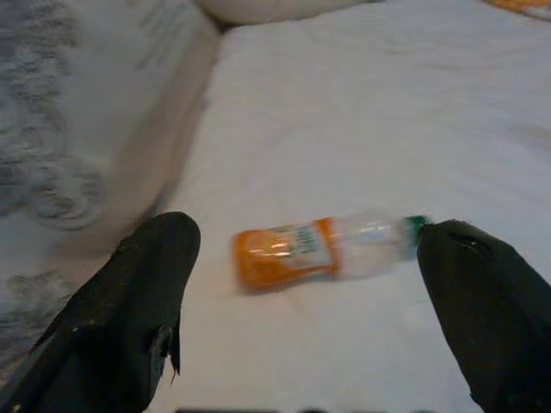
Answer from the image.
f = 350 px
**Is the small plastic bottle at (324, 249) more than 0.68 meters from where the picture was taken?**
no

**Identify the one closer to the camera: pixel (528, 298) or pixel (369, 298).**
pixel (528, 298)

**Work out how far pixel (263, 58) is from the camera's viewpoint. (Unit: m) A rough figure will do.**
0.84 meters

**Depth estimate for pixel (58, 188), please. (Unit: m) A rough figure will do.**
0.32 meters

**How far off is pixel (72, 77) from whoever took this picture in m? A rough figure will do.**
0.39 meters

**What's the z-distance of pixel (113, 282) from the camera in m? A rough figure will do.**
0.06 meters

